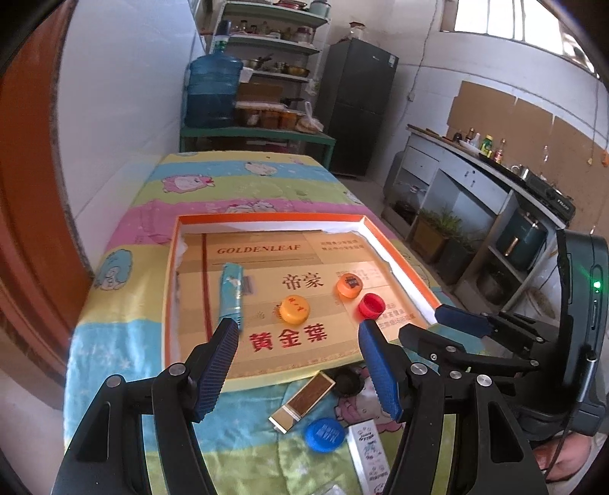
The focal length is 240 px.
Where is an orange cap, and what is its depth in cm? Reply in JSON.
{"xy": [349, 286], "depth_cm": 26.9}
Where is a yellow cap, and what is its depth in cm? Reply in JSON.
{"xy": [295, 310], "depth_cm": 22.9}
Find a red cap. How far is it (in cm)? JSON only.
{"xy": [371, 306], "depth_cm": 26.6}
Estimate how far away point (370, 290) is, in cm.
28.9
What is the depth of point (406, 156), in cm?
140.3
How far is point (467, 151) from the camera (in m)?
0.921
